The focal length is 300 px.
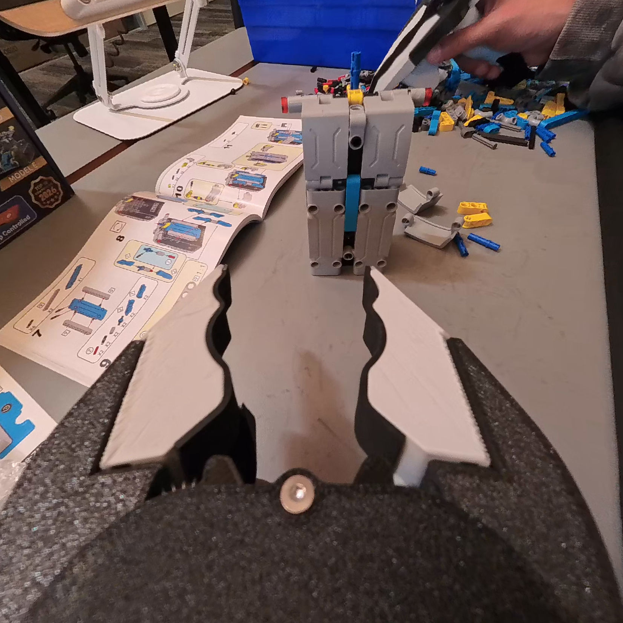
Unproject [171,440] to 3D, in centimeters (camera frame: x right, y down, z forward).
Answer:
(-2.9, 2.7, 6.4)

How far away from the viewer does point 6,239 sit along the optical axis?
0.270 m

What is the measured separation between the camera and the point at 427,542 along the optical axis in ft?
0.159

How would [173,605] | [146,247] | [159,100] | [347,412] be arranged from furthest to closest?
[159,100] → [146,247] → [347,412] → [173,605]

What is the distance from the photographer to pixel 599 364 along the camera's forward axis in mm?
186

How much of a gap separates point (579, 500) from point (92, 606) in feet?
0.260

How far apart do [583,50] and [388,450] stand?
449mm

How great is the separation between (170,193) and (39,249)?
0.127 m

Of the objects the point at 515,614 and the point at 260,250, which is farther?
the point at 260,250

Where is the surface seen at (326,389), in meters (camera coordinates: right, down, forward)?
(0.008, 0.046, 0.185)

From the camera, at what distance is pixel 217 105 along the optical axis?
16.77 inches

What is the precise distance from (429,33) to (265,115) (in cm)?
21.0

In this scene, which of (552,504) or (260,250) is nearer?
(552,504)

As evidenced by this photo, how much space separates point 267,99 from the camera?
1.407 feet

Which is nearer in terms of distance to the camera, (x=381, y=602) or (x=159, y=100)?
(x=381, y=602)

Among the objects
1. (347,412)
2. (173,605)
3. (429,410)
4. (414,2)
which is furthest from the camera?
(414,2)

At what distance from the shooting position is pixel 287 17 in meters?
0.448

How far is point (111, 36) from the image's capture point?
98.39 inches

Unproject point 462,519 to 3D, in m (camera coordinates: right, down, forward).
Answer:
(0.024, 0.033, 0.051)

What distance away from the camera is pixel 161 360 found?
0.082 m

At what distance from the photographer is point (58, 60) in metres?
2.616

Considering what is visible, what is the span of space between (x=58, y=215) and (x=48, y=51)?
8.207 ft
